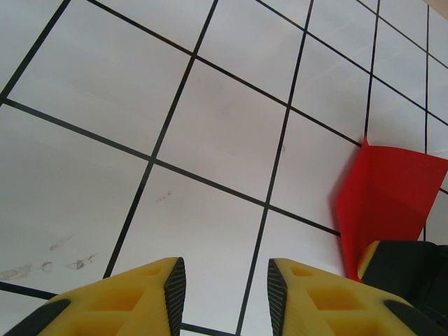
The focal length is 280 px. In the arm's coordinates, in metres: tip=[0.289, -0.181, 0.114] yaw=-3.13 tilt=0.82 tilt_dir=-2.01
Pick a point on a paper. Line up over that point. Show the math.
Paper: at (388, 196)
Spot straight below the gripper: (158, 256)
Gap right in the image ≈ 0.236 m
Gap up in the image ≈ 0.056 m
Image right, in the arm's axes = (cos(yaw), sin(yaw)) = (cos(-3.13), sin(-3.13)) = (-1.000, -0.012)
Image up, in the arm's axes = (-sin(yaw), cos(yaw)) = (0.012, -1.000)
Move = gap right · image right + gap up · image up = 0.236 · (-1.000, -0.012) + 0.056 · (0.012, -1.000) = (-0.235, -0.059) m
Goal = tip + move = (0.289, -0.181) + (-0.235, -0.059) = (0.054, -0.240) m
Length of the move = √((-0.235)² + (-0.059)²) = 0.242 m
Lined up before moving (within 0.02 m)? 0.242 ≥ 0.02, so no
